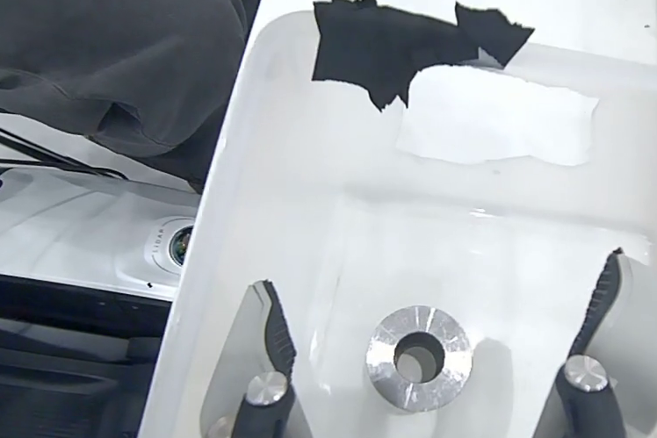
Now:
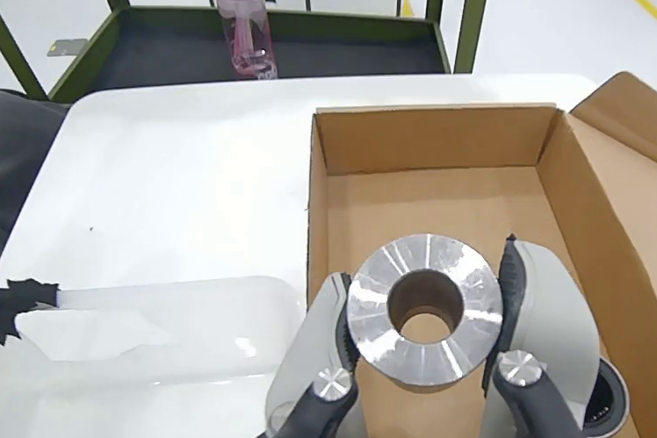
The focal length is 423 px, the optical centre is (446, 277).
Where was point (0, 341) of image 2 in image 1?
[380, 103]
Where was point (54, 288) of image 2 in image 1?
[526, 35]
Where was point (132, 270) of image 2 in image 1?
hidden
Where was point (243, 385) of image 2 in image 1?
[586, 240]
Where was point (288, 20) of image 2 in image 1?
out of view
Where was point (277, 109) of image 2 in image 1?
out of view
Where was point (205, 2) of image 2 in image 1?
out of view
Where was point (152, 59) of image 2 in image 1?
out of view
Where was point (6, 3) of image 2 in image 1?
out of view
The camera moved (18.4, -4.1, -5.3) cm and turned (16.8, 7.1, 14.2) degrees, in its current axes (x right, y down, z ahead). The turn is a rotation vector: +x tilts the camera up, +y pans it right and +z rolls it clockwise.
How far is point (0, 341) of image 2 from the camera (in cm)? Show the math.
In image 1: (380, 103)
Lens distortion: too large to triangulate
Depth ≈ 20.9 cm
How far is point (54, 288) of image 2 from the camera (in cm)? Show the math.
In image 1: (526, 35)
Lens distortion: too large to triangulate
Depth ≈ 19.6 cm
